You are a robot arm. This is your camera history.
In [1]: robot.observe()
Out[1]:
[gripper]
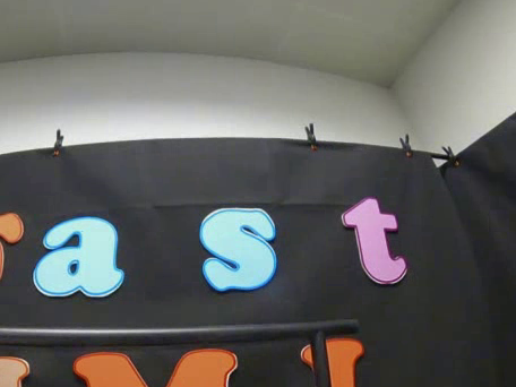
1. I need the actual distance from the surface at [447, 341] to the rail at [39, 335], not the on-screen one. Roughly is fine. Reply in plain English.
Just about 109 cm.
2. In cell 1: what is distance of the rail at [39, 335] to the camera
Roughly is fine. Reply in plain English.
Depth: 25 cm.
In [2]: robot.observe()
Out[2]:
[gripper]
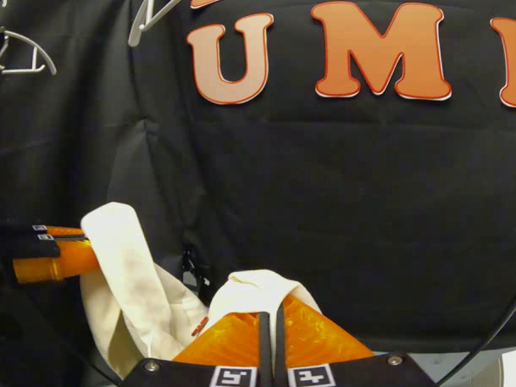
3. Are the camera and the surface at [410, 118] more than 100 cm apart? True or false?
False.
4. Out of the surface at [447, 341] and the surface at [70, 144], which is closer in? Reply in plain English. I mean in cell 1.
Should be the surface at [447, 341].
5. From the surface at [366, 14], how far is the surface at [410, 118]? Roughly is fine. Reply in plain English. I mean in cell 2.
The distance is about 36 cm.
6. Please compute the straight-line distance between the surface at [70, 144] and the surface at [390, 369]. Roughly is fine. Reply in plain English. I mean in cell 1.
Just about 131 cm.
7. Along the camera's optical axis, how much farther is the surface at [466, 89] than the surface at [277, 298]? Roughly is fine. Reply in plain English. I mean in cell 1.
166 cm behind.
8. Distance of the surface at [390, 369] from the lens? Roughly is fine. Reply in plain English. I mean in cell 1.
The surface at [390, 369] sits about 82 cm away.
